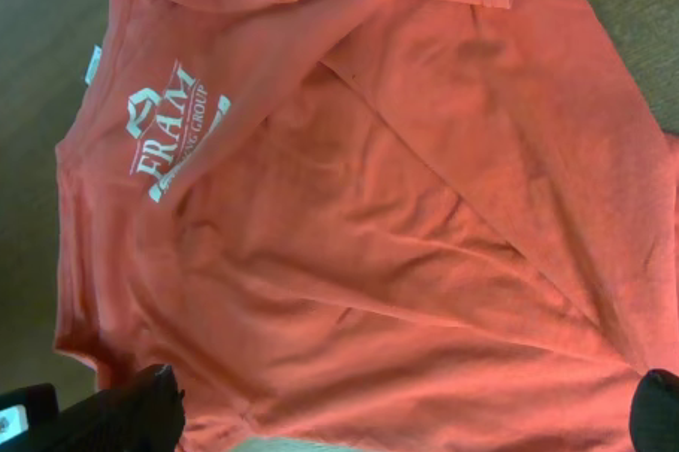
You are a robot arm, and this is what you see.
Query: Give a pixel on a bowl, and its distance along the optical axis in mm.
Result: Not in frame.
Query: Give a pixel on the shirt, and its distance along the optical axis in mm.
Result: 426,202, 312mm
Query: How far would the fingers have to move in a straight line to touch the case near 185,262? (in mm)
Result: Case not found.
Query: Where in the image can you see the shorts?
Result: No shorts in this image.
